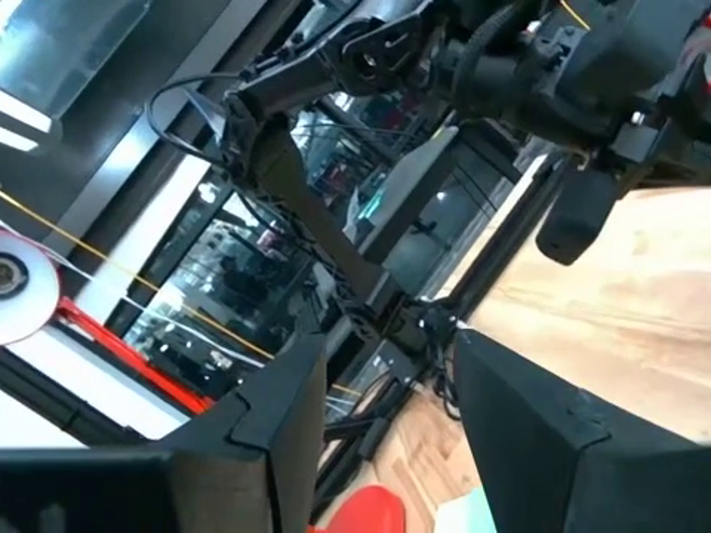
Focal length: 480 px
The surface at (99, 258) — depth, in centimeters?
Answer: About 317 cm from the camera.
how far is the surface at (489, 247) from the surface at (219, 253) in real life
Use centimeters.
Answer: About 291 cm, straight-line.
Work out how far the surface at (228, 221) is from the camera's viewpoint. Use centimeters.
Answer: Maybe 342 cm.
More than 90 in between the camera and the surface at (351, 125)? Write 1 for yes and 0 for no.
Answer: 0
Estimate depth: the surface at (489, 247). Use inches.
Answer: Somewhere near 30 in.
